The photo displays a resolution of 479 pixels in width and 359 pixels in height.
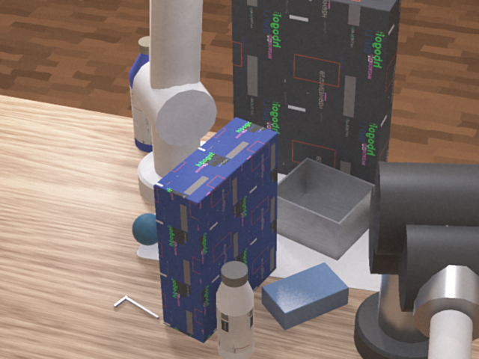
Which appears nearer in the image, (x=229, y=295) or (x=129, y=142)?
(x=229, y=295)

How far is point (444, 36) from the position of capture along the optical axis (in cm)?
344.5

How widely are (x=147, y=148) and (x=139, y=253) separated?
23.0 centimetres

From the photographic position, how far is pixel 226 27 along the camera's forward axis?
3506mm

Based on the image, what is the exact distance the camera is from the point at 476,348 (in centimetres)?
130.6

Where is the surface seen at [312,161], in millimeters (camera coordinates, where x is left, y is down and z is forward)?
(-100, -24, 1504)

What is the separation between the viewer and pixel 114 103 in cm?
315.9

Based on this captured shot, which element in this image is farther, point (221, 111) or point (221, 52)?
point (221, 52)

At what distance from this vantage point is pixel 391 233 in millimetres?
1098

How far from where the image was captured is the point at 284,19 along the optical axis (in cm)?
142.9

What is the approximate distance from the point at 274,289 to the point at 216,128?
1733 millimetres

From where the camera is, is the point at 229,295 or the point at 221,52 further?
the point at 221,52

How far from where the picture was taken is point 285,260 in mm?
1433

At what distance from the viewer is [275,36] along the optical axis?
1450mm

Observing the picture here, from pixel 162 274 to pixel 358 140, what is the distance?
1.193ft

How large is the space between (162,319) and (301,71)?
1.249 ft

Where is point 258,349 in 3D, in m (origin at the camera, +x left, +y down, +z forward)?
(-0.023, 0.203, 1.308)
